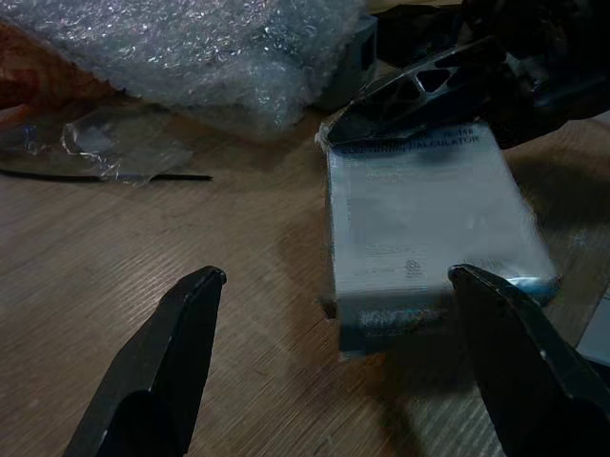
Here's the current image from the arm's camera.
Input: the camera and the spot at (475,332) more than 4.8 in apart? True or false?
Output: false
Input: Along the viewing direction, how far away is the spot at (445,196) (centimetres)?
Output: about 14.9 cm
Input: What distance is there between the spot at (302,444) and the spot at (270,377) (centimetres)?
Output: about 2.6 cm
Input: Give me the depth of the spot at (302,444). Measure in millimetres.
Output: about 135 mm
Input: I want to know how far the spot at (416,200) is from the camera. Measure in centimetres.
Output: about 15.0 cm
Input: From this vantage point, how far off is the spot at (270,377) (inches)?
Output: about 5.9 in
